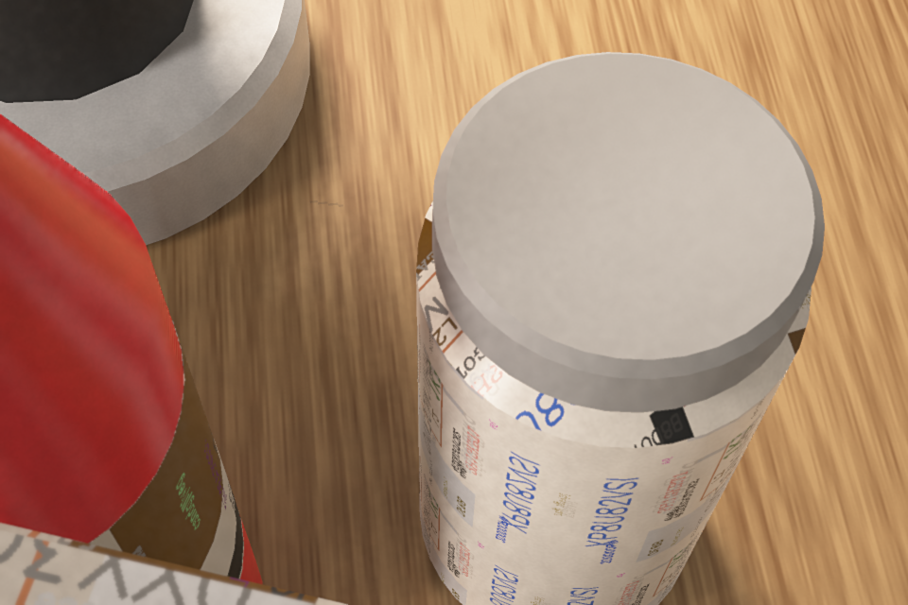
Question: I'd like to know which is nearer the camera: the point at (x=512, y=196) or the point at (x=219, y=199).
Answer: The closer one is the point at (x=512, y=196).

Question: Which sits closer to the camera, the point at (x=145, y=544) or the point at (x=261, y=215), in this frame?
Answer: The point at (x=145, y=544), I think.

Question: what is distance of the jar at (x=602, y=323) to the camera
Answer: About 0.185 m from the camera.

Question: Does the camera see the point at (x=686, y=544) from a shorter distance than the point at (x=775, y=376)? Yes or no?
Answer: no

Question: distance camera the point at (x=731, y=149)
Answer: The point at (x=731, y=149) sits about 0.200 m away.

